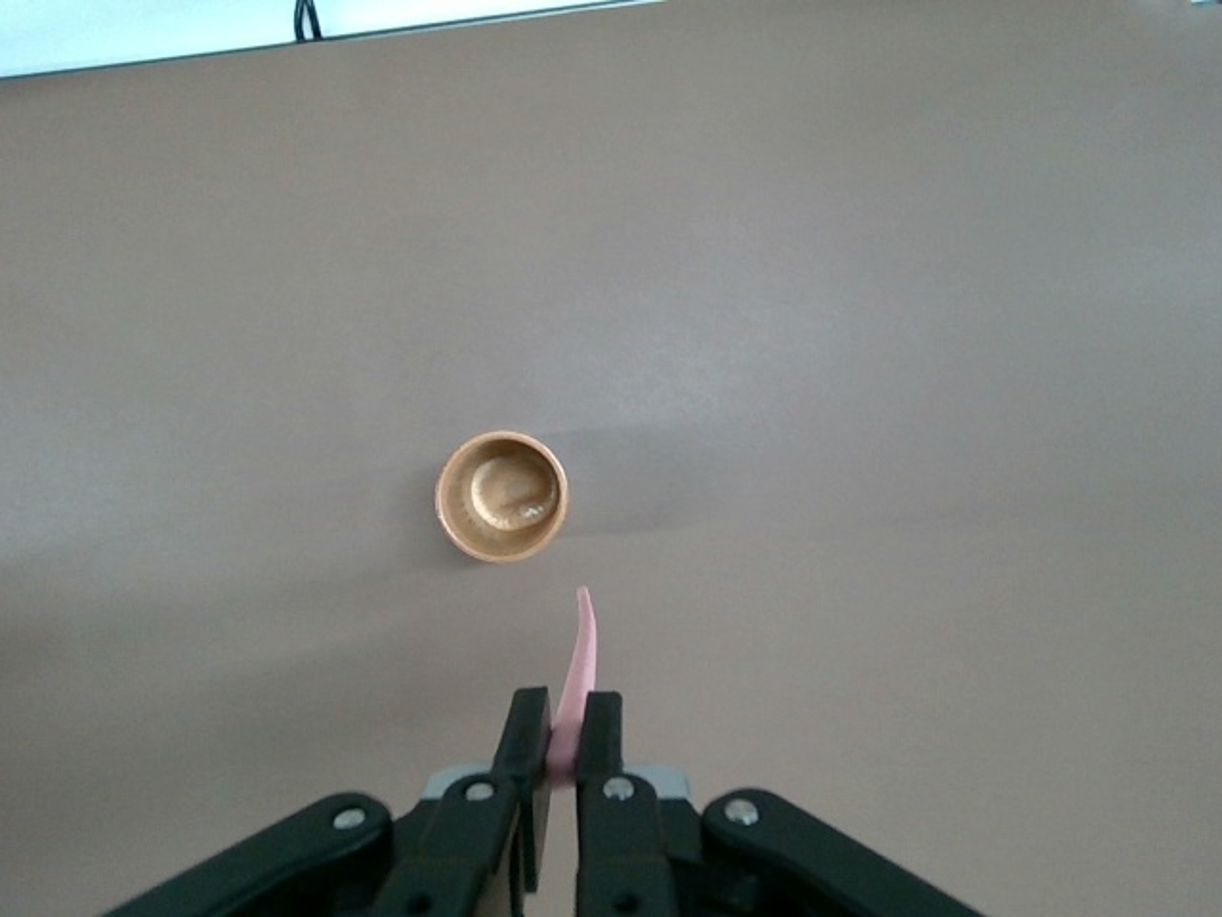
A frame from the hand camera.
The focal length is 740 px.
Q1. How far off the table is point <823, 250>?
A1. 0 millimetres

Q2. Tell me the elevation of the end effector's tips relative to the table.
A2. 415 millimetres

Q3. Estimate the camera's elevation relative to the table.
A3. 577 millimetres

